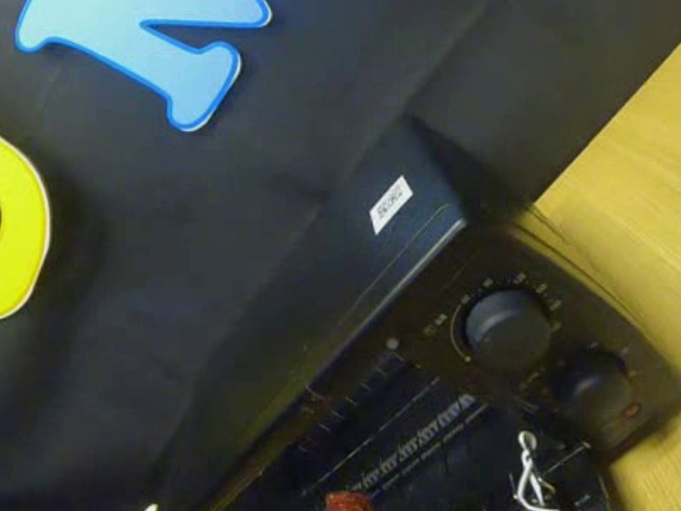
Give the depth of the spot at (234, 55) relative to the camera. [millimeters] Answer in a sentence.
The camera is separated from the spot at (234, 55) by 509 mm.
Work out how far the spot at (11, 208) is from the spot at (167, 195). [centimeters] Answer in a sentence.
The distance from the spot at (11, 208) to the spot at (167, 195) is 21.6 cm.
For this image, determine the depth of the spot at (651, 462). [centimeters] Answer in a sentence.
From the lens, the spot at (651, 462) is about 23.8 cm away.
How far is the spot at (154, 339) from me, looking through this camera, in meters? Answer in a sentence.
Looking through the camera, the spot at (154, 339) is about 0.638 m away.
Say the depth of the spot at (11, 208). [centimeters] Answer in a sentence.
The depth of the spot at (11, 208) is 58.5 cm.
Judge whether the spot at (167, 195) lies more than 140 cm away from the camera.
no
